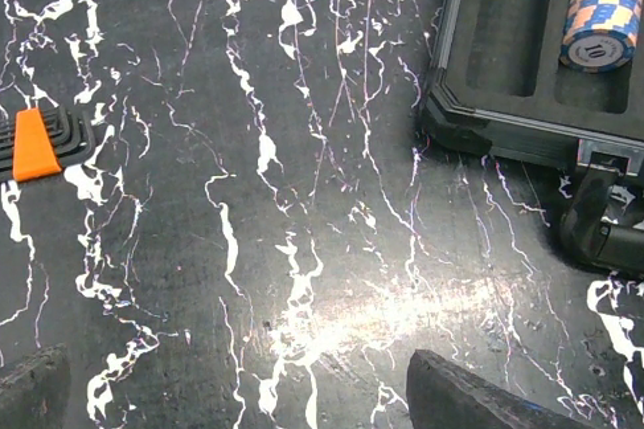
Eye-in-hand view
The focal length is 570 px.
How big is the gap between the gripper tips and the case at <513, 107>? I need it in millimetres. Around 271 mm
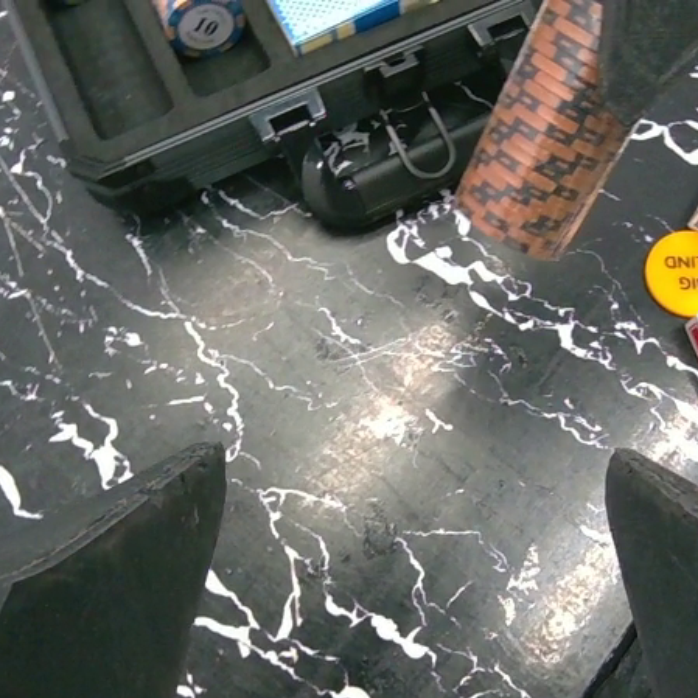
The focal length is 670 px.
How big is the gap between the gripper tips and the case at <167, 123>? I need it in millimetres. Around 253 mm
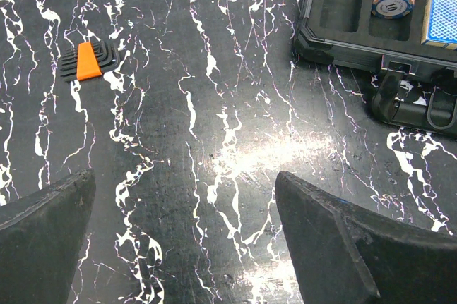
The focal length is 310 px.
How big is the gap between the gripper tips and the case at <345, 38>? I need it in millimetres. Around 274 mm
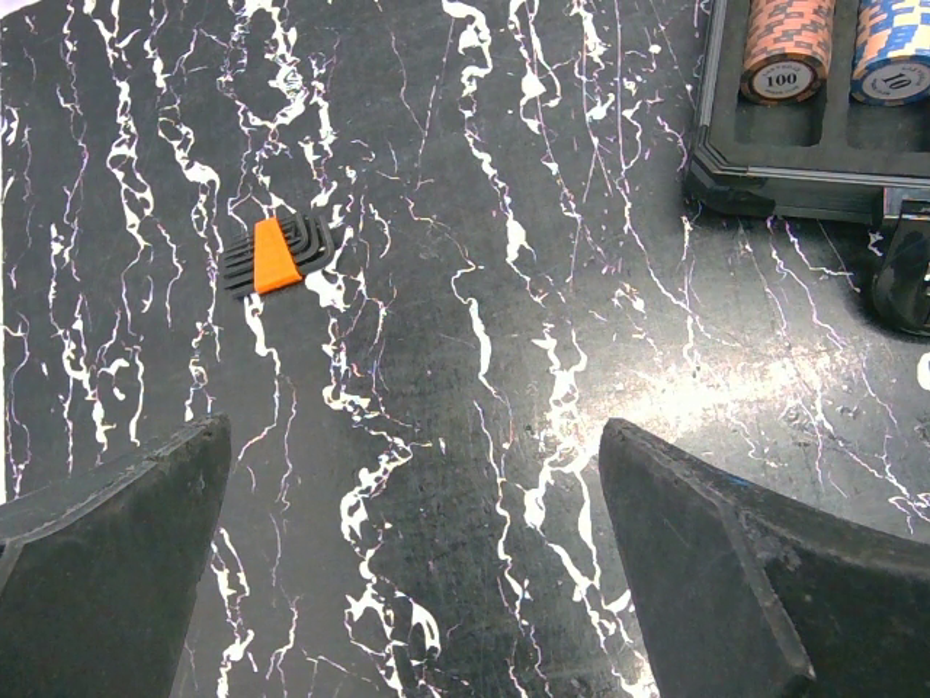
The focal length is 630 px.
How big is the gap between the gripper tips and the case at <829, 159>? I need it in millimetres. Around 281 mm
